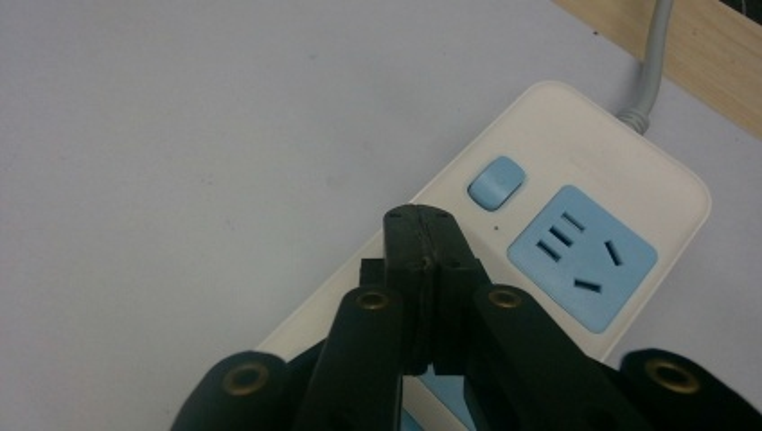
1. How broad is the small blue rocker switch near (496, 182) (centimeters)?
Just about 1 cm.
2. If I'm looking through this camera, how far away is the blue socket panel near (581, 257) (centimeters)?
About 11 cm from the camera.
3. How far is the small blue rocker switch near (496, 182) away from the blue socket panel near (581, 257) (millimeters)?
33 mm or so.
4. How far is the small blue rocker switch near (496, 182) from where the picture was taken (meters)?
Depth: 0.12 m.
